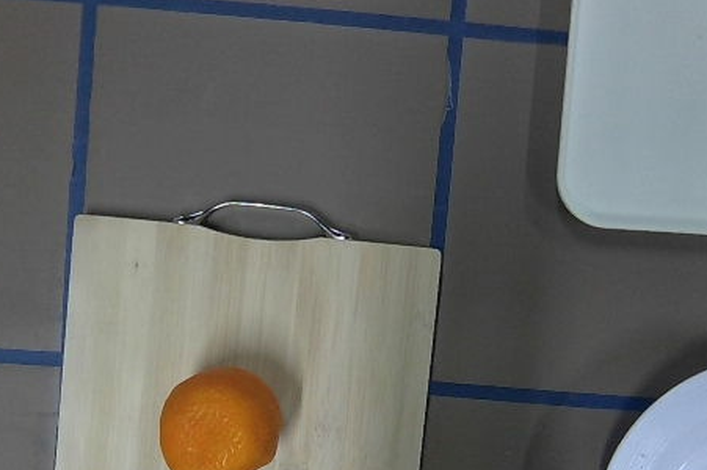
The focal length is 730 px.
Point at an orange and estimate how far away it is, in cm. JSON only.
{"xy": [220, 420], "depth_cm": 41.7}
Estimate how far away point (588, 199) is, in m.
0.484
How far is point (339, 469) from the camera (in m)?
0.490
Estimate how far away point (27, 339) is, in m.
0.494
